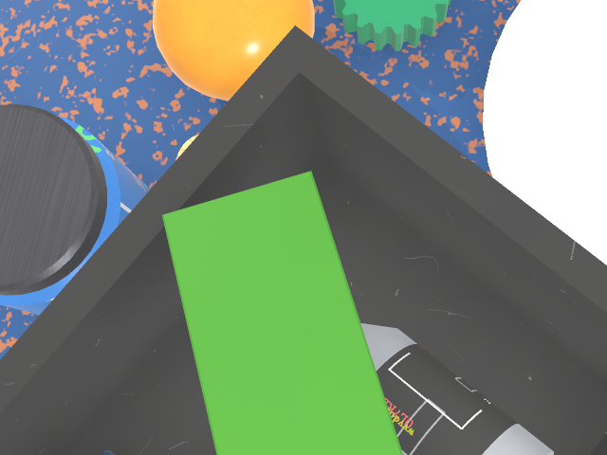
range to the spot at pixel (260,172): 36 cm.
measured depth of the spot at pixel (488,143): 41 cm.
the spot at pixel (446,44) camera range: 44 cm.
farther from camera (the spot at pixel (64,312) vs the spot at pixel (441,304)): The spot at pixel (441,304).
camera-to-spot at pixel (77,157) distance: 33 cm.
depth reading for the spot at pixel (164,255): 33 cm.
